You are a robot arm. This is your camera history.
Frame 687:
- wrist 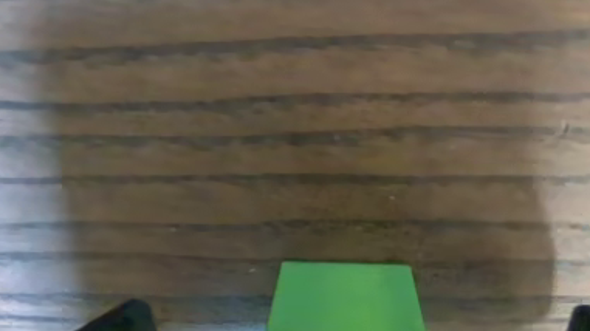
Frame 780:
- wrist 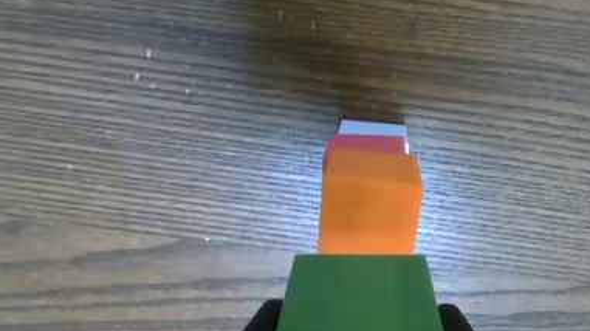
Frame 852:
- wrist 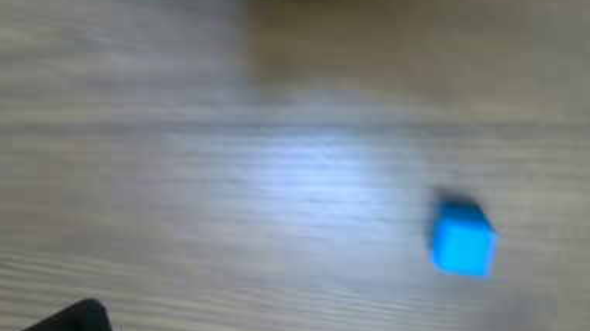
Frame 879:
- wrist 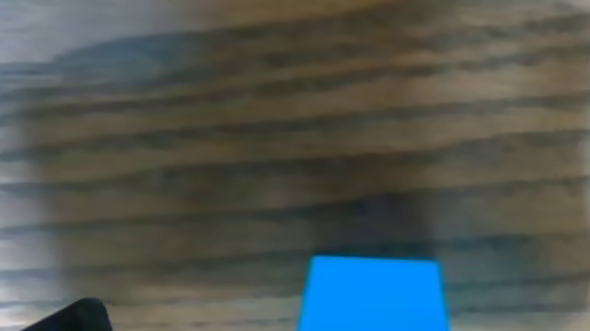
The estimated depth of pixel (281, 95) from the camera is 9.0 cm.
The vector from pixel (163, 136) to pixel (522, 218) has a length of 7.0 cm.
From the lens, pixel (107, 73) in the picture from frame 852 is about 27.9 cm away.
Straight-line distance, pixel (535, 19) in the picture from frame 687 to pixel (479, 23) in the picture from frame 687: 1.1 cm.
